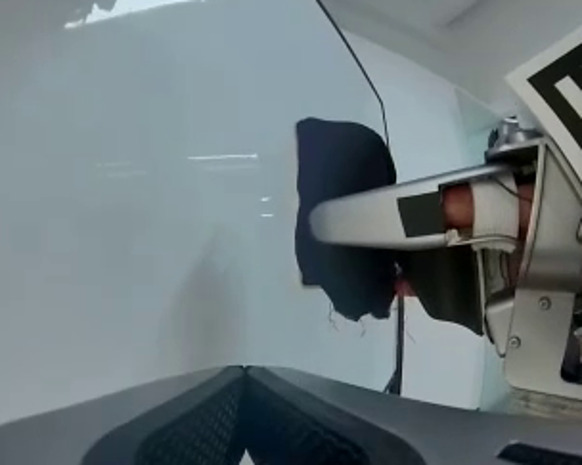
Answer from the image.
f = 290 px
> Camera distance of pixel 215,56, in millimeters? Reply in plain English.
Seen from the camera, pixel 215,56 lies at a depth of 235 mm.
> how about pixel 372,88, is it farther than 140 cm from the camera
no
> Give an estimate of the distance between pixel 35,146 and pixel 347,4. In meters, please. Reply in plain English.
Measured point to point, pixel 35,146 and pixel 347,4 are 2.593 m apart.
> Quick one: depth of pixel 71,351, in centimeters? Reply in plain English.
Pixel 71,351 is at a depth of 12.0 cm.
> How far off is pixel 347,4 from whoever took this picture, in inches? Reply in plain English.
The z-distance from the camera to pixel 347,4 is 75.9 in.
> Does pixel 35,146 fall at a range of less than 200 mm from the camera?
yes
